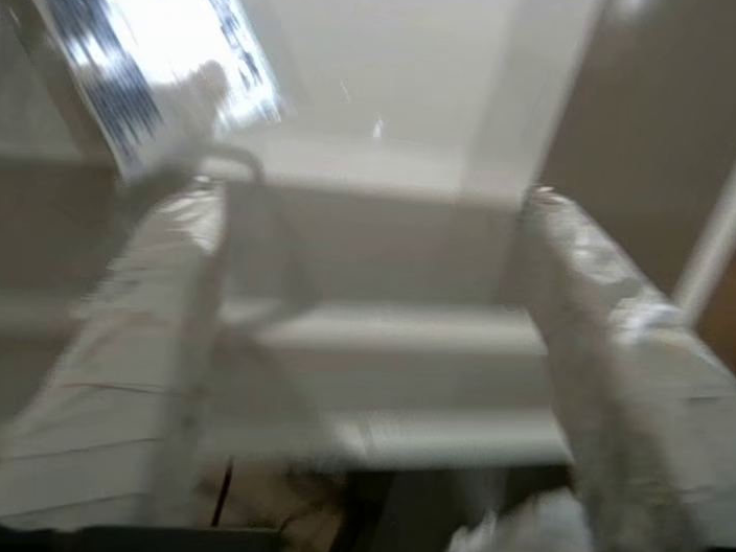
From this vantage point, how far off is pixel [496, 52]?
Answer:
41.3 cm
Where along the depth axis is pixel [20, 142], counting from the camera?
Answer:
34.2 cm
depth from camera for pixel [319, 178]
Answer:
41.5 cm
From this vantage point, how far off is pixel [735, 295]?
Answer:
119.8 cm
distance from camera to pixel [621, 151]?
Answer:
40.8 cm
